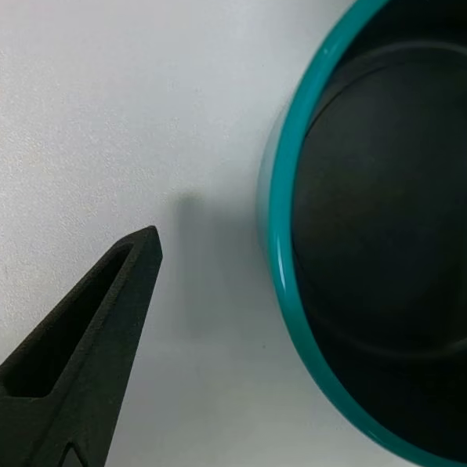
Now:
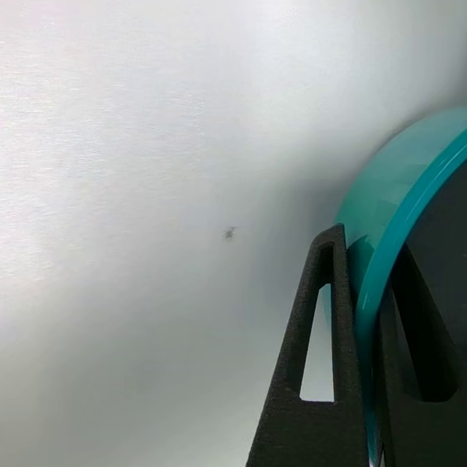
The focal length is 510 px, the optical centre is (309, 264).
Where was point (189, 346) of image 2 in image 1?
hidden
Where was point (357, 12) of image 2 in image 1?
[279, 20]
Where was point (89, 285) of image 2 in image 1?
out of view
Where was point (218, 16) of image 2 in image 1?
[124, 23]
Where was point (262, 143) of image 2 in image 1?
[179, 161]
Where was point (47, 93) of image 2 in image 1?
out of view
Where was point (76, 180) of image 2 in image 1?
out of view
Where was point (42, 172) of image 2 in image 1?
out of view
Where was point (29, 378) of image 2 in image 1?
out of view
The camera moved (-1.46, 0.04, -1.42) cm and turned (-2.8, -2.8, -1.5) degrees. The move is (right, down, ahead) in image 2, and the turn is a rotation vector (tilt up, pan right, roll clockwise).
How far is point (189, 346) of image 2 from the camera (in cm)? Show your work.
Same point in image 1: hidden, so can't triangulate
Depth by eye ≈ 17.2 cm
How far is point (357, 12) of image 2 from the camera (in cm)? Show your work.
Same point in image 1: (279, 20)
Lens distortion: small
With the camera's turn undone = (279, 20) rotated by (2.8, 2.8, 1.5) degrees = (310, -11)
Shift in x = 310 − 357 = -47 px
Pixels from centre = 310 − 309 = 1 px
Depth = (focal length × move right − pixels from centre × move ahead) ÷ shift = (510 × (-1.46) − 1 × (-1.42)) ÷ (-47) = (-744.6 − (-1.42)) ÷ (-47) = -743.18 ÷ (-47) = 15.8 cm
